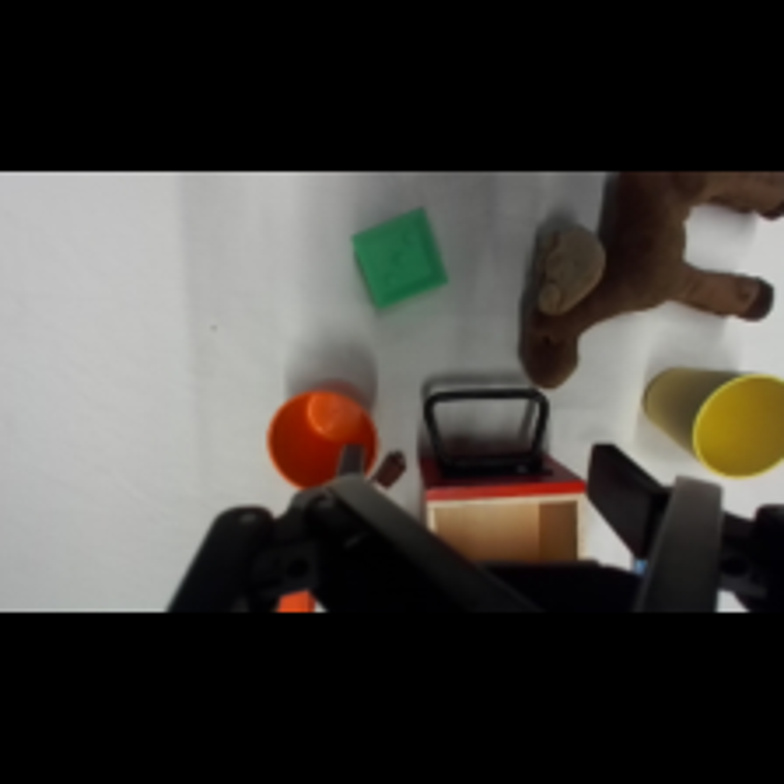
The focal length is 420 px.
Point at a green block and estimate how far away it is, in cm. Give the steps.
Position in the image: (397, 260)
Endpoints: (366, 271), (435, 246)
Span in pixels = sqrt((435 - 366)**2 + (271 - 246)**2) = 73 px
Real span ~ 5.3 cm
Distance from the camera = focal length * real span / span in pixels = 420 * 5.3 / 73 = 30.5 cm
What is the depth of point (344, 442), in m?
0.391
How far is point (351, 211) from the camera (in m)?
0.347
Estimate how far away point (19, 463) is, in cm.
40.0
